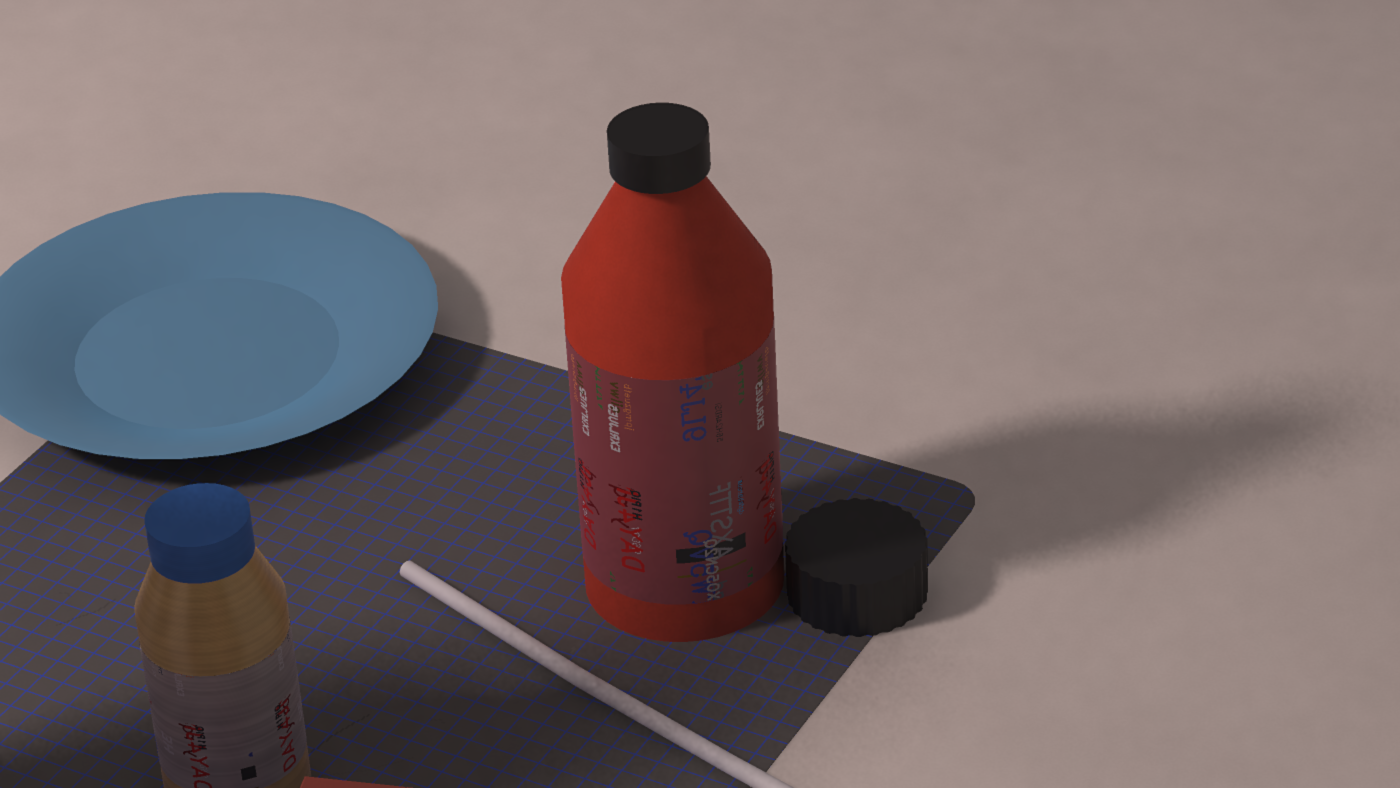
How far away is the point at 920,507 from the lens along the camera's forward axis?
123.2 centimetres

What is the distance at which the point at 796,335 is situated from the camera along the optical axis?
131.6 centimetres

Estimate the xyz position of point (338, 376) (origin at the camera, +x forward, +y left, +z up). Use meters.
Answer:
(1.294, 0.123, 0.006)

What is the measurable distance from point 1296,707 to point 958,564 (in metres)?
0.123

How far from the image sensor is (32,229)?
4.574 ft

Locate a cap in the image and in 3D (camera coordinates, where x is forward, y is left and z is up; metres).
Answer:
(856, 567), at (1.175, -0.048, -0.054)

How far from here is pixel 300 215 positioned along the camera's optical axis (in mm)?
1364

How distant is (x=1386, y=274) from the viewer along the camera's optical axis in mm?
1330

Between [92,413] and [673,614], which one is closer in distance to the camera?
[673,614]

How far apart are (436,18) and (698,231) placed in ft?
1.380

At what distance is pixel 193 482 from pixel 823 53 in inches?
13.50

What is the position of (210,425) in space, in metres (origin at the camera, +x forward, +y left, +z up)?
(1.280, 0.165, -0.011)

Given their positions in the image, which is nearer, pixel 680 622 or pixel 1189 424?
pixel 680 622

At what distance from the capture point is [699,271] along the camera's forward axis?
3.654 ft

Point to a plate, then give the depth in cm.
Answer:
[208,324], 133.0 cm

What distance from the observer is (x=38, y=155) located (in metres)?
1.436

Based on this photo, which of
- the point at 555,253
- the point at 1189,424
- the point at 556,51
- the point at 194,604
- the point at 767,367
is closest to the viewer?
the point at 194,604

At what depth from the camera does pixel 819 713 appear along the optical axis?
115.1cm

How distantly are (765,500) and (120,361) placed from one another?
0.881 ft
